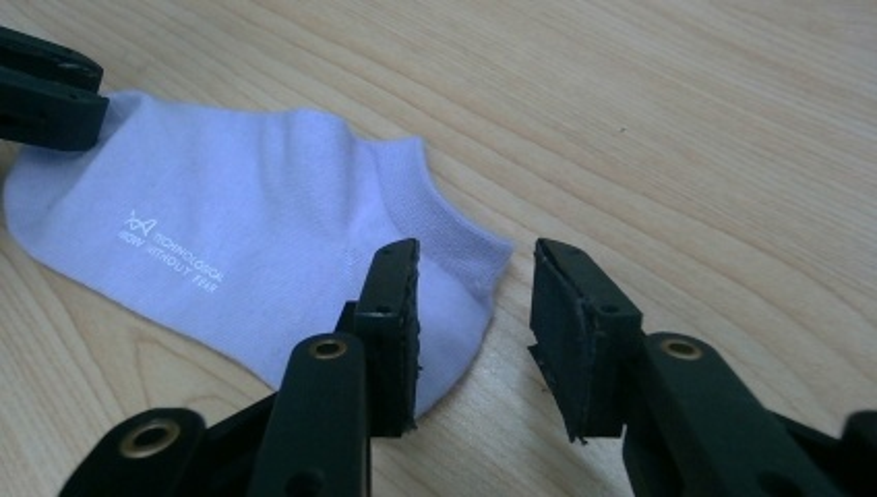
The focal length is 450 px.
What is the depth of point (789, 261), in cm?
12.4
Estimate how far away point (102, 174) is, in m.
0.155
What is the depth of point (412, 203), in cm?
13.4
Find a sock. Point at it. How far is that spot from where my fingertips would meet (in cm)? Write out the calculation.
Where the fingertips would meet: pixel (473, 274), depth: about 11.2 cm
Sock: pixel (224, 212), depth: about 15.0 cm
Ahead = object depth - fingertip depth = 15.0 - 11.2 = 3.8 cm
Right of the fingertips: about -8.0 cm
Down from the fingertips: about -1.8 cm
Straight-line distance = sqrt(ahead^2 + right^2 + down^2) = sqrt(3.8^2 + (-8.0)^2 + (-1.8)^2) = 9.0 cm
